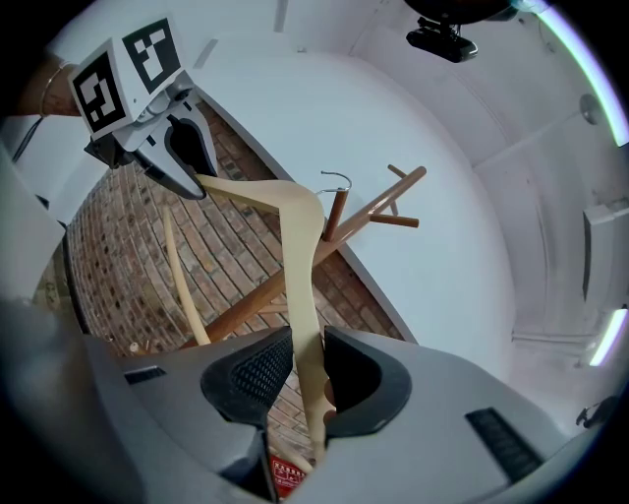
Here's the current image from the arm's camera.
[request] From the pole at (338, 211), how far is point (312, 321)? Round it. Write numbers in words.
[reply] seventeen centimetres
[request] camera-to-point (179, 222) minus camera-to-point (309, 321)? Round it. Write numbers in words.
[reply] thirty-six centimetres
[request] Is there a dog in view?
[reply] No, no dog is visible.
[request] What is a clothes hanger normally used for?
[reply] Hanging up clothes.
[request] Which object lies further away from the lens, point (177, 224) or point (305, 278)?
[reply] point (177, 224)
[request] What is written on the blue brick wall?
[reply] The bricks are reddish-brown, not blue, and no writing is visible on them.
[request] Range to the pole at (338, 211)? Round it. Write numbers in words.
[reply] twenty-two centimetres
